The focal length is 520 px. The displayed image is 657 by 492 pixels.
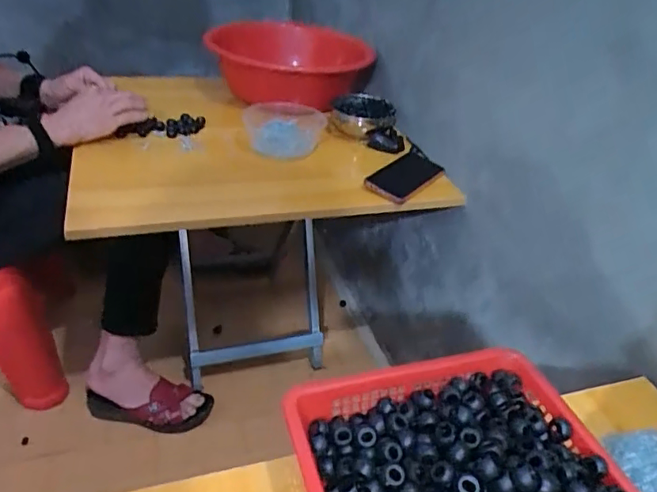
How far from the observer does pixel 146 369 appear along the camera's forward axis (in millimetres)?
1002

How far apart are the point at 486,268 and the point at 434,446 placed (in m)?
0.531

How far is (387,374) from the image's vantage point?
430 millimetres

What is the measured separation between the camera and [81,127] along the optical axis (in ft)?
2.669

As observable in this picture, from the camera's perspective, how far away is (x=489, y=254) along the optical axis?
0.879 meters

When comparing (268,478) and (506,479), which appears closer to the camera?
(506,479)

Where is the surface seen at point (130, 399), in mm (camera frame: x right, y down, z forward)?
(-364, 281, 962)

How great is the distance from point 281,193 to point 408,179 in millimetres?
253

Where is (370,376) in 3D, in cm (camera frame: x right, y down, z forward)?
(3.4, 10.6, 42.4)

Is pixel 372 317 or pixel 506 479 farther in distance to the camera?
pixel 372 317

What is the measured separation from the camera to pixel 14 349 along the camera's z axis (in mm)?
887

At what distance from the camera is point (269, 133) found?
0.881m

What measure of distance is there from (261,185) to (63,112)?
1.081 feet

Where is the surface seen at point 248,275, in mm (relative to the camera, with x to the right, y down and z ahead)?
(-206, 77, 1358)

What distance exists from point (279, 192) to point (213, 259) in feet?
1.981

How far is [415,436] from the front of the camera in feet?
1.283

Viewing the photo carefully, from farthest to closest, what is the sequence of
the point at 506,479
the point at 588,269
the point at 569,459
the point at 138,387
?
the point at 138,387 > the point at 588,269 > the point at 569,459 > the point at 506,479

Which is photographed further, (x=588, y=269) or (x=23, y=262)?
(x=23, y=262)

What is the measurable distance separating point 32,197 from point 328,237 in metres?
0.711

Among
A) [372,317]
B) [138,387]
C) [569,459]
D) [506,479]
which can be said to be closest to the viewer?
[506,479]

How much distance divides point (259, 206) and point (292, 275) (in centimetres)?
62.9

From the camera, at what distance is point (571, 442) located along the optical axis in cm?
40.9

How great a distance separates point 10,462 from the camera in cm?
92.6
